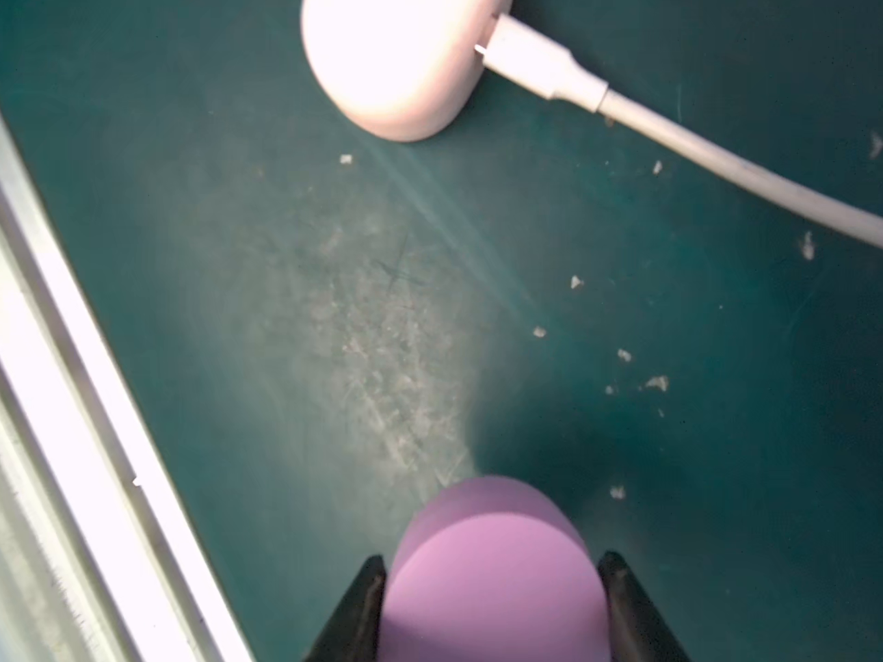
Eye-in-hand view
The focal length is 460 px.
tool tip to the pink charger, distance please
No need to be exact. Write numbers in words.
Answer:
Two centimetres.
